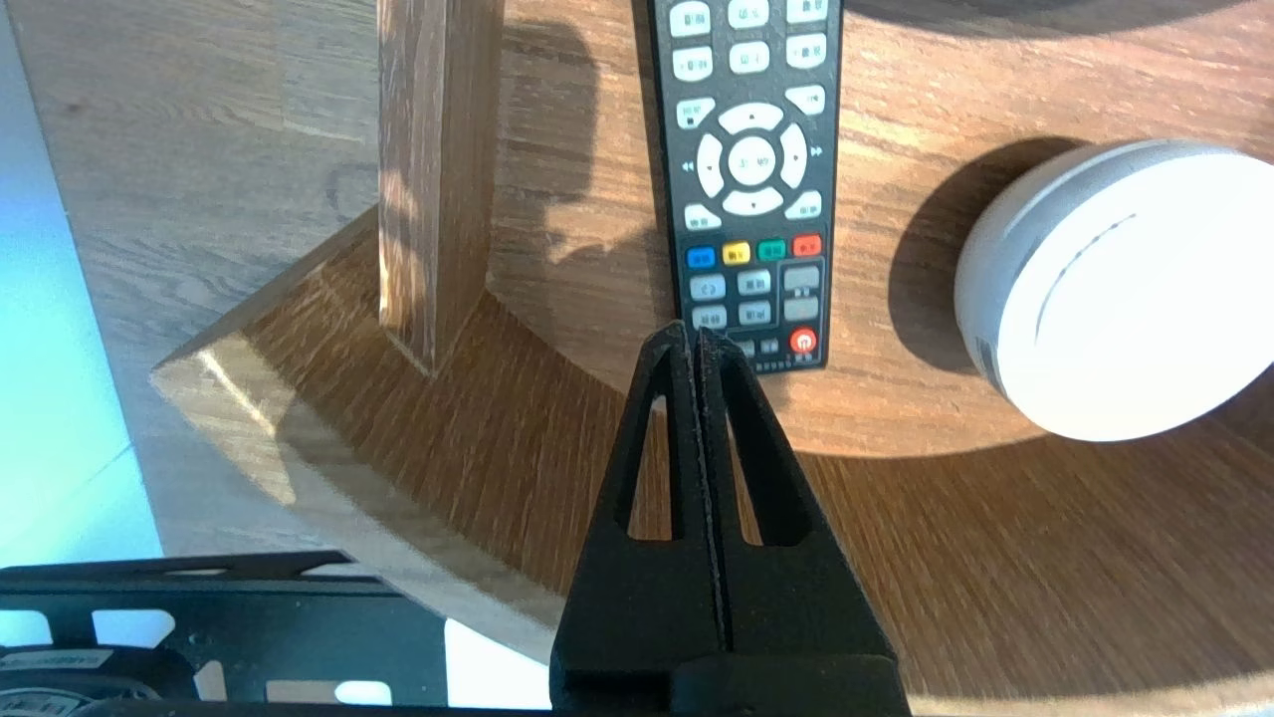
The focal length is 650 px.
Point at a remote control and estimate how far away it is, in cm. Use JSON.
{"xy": [744, 51], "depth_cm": 16.3}
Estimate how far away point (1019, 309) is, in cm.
16.2
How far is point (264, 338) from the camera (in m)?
0.116
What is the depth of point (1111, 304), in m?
0.159
